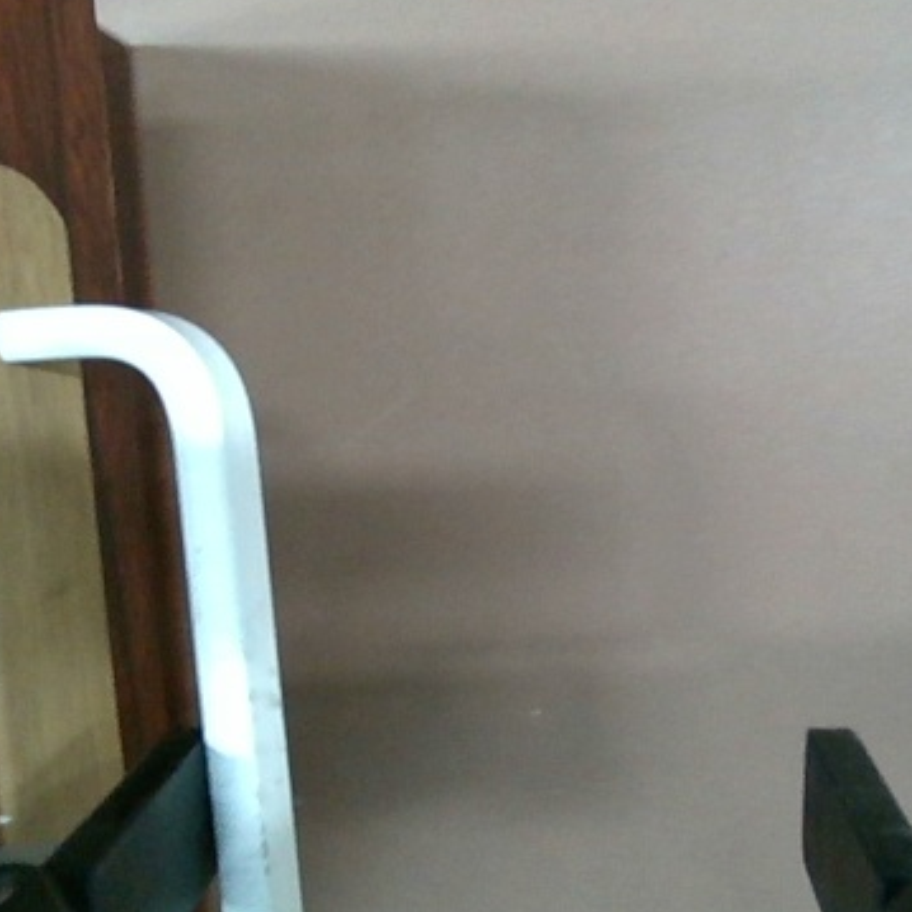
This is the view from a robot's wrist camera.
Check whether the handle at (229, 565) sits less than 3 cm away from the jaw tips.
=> No.
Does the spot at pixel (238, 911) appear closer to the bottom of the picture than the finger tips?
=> Yes.
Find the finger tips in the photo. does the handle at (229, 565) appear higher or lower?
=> Higher.
